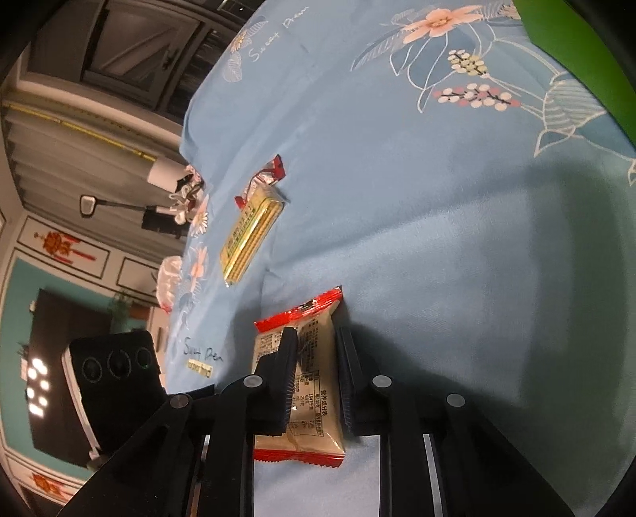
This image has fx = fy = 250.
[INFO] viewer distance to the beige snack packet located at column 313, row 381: 0.10 m
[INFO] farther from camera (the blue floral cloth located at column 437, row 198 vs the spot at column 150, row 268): the spot at column 150, row 268
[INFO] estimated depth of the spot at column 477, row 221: 0.09 m
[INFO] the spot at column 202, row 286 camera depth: 0.35 m
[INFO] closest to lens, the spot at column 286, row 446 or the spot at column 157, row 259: the spot at column 286, row 446
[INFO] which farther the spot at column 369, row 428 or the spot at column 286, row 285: the spot at column 286, row 285
